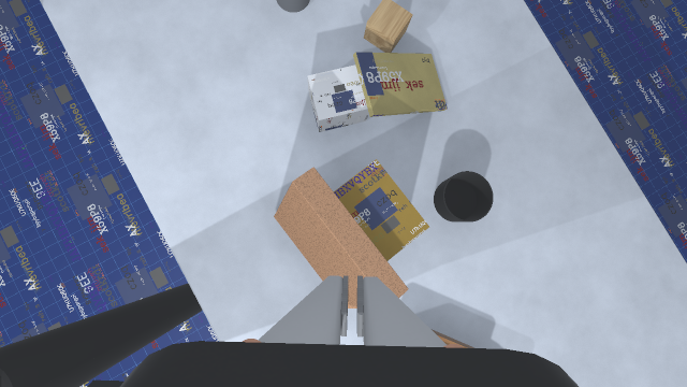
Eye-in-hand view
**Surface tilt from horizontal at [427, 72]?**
27°

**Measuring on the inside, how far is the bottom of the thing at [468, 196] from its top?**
41 mm

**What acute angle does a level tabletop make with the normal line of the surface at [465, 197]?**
90°

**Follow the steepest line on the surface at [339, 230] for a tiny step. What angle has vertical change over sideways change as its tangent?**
15°

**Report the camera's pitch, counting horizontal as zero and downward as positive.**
83°

